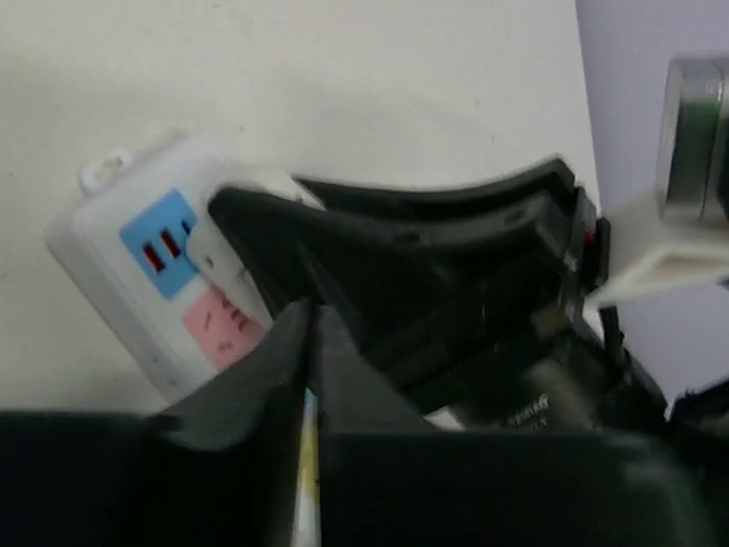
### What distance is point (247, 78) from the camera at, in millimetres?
308mm

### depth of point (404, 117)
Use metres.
0.419m

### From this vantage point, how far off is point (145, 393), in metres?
0.248m

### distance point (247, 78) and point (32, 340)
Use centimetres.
17.2cm

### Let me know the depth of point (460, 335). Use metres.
0.174m

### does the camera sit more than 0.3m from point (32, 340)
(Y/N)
N

